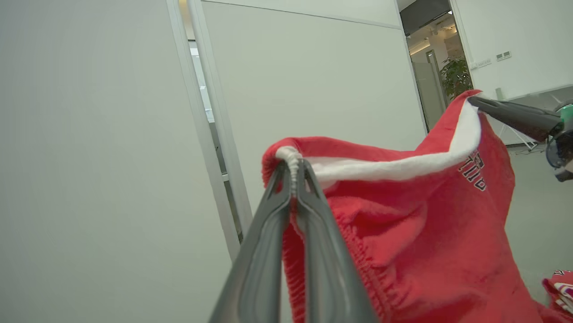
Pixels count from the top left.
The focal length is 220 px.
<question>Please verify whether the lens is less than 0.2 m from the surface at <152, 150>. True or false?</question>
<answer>false</answer>
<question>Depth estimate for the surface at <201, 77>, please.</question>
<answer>Estimated at 0.574 m.</answer>
